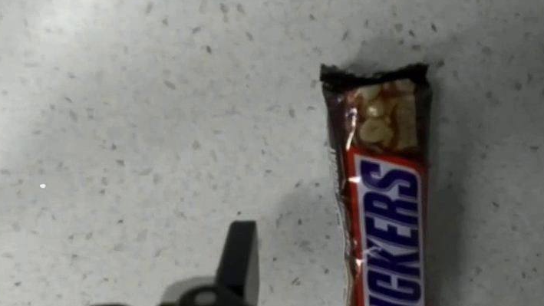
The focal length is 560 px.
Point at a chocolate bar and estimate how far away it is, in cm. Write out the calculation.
Pixel: (377, 104)
Opposite edges: (339, 216), (426, 207)
Size in pixels = √((426 − 339)² + (216 − 207)²) = 87 px
Real size ≈ 2.8 cm
Distance = focal length × real size ÷ size in pixels = 560 × 2.8 ÷ 87 = 18.0 cm
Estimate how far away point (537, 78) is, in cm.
18.7
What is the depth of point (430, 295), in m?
0.21
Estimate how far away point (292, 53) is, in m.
0.18
